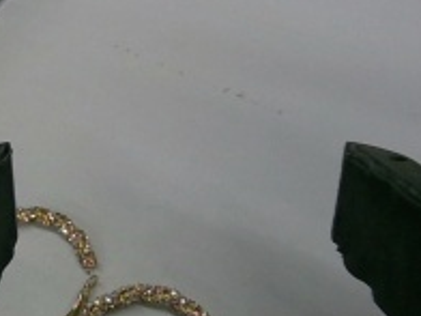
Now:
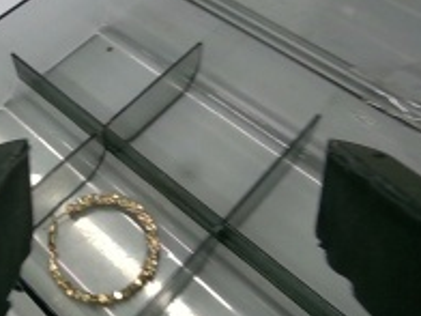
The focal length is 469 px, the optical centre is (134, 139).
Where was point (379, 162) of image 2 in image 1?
on the gripper
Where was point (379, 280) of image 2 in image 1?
on the gripper
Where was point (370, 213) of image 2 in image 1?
on the gripper
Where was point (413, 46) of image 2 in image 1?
out of view
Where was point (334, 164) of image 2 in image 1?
on the gripper
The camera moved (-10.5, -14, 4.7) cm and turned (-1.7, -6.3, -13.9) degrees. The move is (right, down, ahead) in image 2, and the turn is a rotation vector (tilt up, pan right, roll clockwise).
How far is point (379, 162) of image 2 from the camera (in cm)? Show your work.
Same point in image 1: it moves with the camera, so can't triangulate
Depth: about 8.8 cm
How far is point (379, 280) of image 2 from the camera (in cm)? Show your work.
Same point in image 1: it moves with the camera, so can't triangulate
Depth: about 8.1 cm
